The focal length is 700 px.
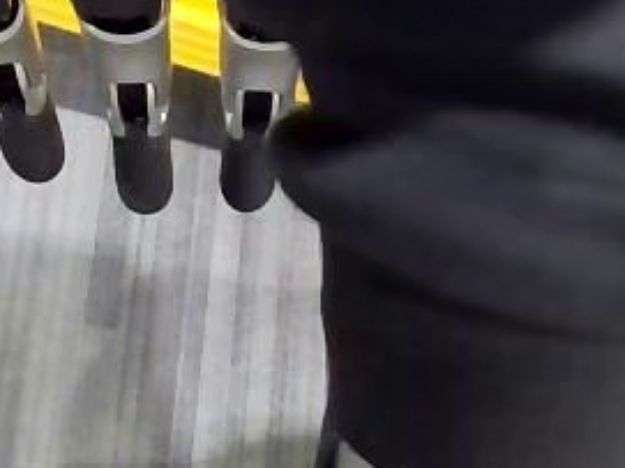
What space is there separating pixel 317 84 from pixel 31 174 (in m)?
0.125

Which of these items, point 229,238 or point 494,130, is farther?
point 229,238

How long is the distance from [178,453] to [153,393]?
58 mm

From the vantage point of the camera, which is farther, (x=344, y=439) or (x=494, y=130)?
(x=344, y=439)

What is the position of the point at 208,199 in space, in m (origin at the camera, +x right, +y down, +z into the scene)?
(-0.103, -0.032, 0.682)

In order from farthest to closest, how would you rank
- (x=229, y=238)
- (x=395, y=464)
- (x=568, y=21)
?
(x=229, y=238) > (x=395, y=464) > (x=568, y=21)

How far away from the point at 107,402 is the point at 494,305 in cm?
57.7

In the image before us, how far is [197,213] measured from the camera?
2.209ft

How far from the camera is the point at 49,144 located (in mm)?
168

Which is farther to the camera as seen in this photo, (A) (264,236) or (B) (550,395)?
(A) (264,236)

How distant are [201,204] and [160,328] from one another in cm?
13.1

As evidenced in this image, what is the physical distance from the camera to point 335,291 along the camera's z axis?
75 millimetres

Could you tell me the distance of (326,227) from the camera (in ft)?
0.228

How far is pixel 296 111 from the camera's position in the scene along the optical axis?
0.242 feet

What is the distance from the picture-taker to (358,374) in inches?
2.95

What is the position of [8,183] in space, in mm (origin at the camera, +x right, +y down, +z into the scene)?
(-271, -44, 613)

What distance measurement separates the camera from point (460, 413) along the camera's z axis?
0.070 metres

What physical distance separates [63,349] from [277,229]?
0.238 m

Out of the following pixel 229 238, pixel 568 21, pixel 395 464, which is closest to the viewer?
pixel 568 21

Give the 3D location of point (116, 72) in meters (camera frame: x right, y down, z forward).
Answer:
(-0.042, -0.034, 0.151)

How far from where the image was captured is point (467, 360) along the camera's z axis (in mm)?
67

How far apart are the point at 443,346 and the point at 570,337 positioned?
0.011 metres

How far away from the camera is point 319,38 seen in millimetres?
64
